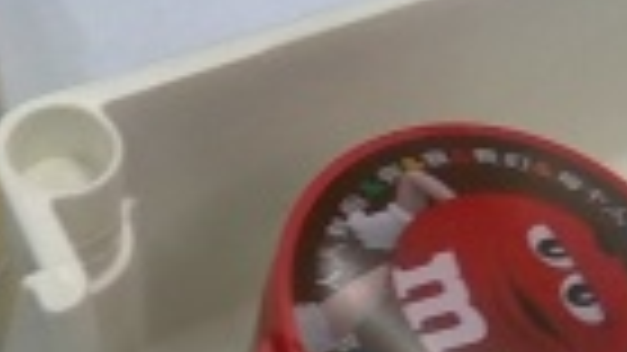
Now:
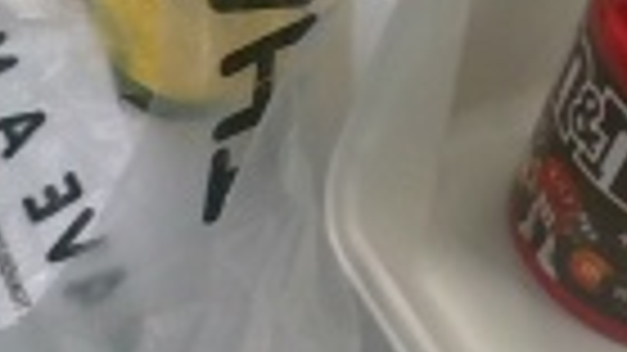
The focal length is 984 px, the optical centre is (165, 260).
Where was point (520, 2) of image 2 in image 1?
[226, 235]
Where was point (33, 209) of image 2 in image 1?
out of view
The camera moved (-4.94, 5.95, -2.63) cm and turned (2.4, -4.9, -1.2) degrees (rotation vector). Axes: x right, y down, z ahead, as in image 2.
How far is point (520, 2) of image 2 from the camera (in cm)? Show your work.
In image 1: (226, 235)
Lens distortion: small
With the camera's turn undone = (226, 235) rotated by (-2.4, 4.9, 1.2) degrees = (311, 278)
Parallax in y = 278 - 2 = 276 px
Pixels from centre = 278 - 260 = 18 px
Depth = (focal length * move down - pixels from centre * move ahead) / parallax = (984 * 5.95 - 18 * (-2.63)) / 276 = (5854.8 - (-47.34)) / 276 = 5902.14 / 276 = 21.4 cm
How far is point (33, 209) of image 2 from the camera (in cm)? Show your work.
In image 1: out of view, so can't triangulate
Estimated depth: about 22.4 cm
